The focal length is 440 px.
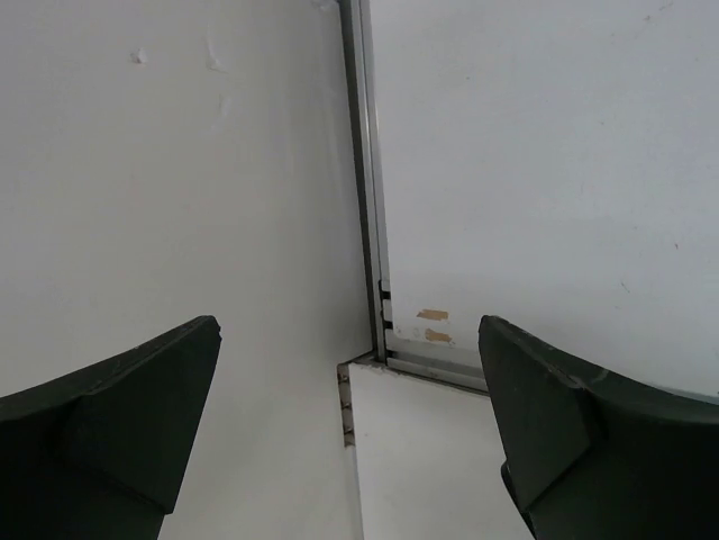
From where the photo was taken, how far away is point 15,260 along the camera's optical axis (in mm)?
264

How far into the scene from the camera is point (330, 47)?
0.445 metres

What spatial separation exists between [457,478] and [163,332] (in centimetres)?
27.0

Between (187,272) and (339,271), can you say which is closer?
(187,272)

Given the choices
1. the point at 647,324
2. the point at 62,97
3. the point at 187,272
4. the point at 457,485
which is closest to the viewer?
the point at 647,324

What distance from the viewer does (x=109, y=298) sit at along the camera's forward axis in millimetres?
303

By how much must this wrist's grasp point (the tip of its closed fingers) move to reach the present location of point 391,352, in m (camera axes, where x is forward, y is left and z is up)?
(0.278, -0.034, -0.058)

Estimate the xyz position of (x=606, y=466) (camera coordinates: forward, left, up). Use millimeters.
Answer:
(71, -40, -31)

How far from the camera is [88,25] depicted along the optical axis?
11.40 inches

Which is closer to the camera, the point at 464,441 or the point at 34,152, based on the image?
the point at 34,152

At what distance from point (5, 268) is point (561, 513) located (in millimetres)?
312

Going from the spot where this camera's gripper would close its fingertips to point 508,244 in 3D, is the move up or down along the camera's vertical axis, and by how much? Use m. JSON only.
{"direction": "up", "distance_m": 0.039}

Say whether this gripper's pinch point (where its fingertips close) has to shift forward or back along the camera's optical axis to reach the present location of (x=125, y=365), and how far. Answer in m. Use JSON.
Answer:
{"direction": "back", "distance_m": 0.050}

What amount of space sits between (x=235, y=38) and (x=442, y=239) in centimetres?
24.3

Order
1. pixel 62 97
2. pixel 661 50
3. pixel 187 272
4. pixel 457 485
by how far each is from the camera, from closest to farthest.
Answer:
pixel 661 50, pixel 62 97, pixel 187 272, pixel 457 485

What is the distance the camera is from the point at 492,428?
34.1cm

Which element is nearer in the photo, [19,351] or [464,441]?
[19,351]

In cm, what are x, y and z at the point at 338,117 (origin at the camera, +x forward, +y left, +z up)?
(45.8, 2.5, 16.6)

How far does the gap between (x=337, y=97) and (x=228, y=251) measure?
0.672ft

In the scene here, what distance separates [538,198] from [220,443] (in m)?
0.315

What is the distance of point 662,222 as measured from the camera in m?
0.244

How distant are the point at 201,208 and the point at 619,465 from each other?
1.119 ft

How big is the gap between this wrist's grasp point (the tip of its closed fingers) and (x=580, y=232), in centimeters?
19.5

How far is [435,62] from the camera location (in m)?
0.325

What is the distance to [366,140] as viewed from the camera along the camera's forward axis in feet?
1.284

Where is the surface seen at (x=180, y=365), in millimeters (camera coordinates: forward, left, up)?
(121, 50, -24)

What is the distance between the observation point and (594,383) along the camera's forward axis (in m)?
0.085
